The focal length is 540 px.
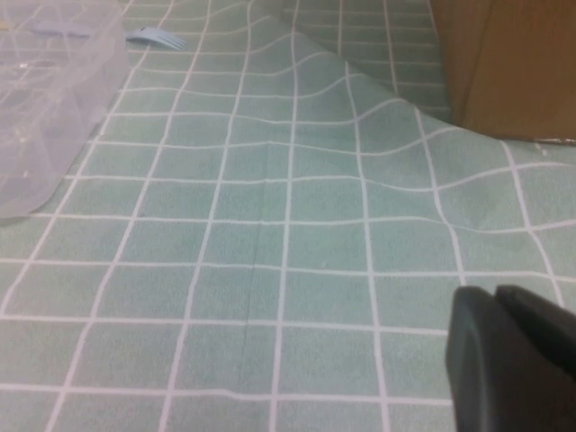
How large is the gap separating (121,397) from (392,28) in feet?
1.468

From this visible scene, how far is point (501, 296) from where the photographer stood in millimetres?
107

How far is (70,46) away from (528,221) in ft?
1.372

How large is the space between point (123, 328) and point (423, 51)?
1.248ft

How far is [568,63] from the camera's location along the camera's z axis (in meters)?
0.336

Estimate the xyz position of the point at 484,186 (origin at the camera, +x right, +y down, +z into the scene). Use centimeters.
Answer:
(12.5, -2.2, 33.5)

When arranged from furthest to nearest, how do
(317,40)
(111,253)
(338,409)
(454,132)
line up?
(317,40)
(454,132)
(111,253)
(338,409)

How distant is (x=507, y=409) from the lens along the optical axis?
0.220ft

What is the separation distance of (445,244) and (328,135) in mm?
128

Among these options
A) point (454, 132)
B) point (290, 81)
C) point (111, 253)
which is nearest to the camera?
point (111, 253)

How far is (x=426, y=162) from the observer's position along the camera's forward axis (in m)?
0.357

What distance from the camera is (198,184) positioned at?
35.3 centimetres

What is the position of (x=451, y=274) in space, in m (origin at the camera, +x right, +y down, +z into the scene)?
(0.090, 0.028, 0.288)

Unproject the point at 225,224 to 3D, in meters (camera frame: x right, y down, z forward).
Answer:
(-0.033, 0.001, 0.324)

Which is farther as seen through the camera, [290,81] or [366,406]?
[290,81]

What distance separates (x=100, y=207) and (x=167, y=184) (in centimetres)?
4.4

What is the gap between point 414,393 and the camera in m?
0.238

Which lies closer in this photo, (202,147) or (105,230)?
(105,230)

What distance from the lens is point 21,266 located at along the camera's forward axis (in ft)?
0.987

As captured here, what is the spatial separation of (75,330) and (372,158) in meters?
0.213

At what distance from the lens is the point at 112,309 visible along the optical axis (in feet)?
0.910

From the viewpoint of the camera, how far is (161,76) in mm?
464

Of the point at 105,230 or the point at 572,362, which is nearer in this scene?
the point at 572,362
